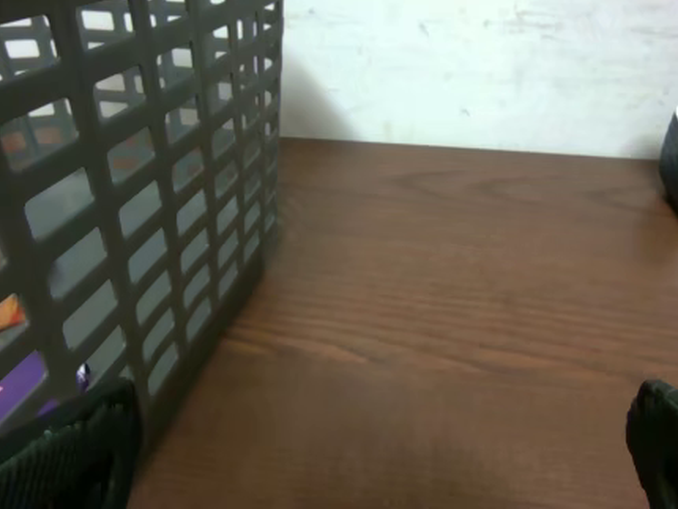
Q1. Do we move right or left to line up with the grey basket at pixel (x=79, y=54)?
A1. Left, judging by the image.

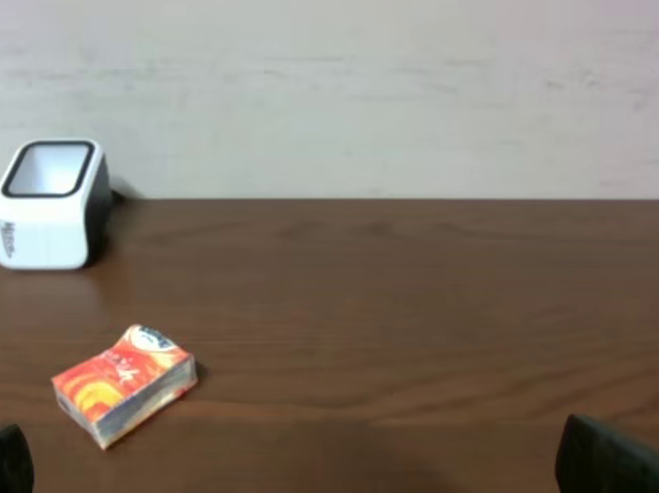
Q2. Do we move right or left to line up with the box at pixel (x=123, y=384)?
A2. Left, judging by the image.

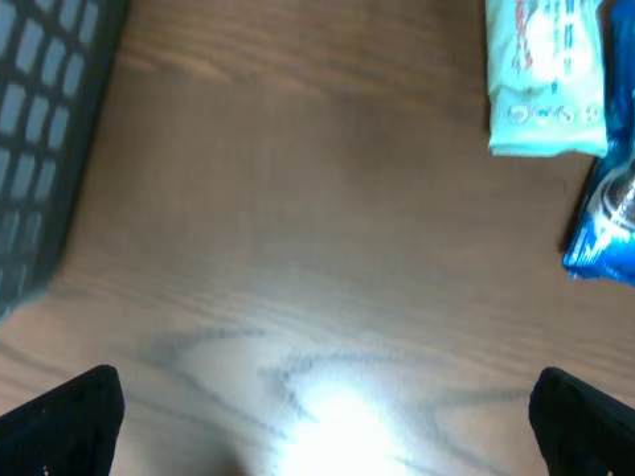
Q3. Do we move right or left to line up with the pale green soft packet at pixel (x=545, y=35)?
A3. Right, judging by the image.

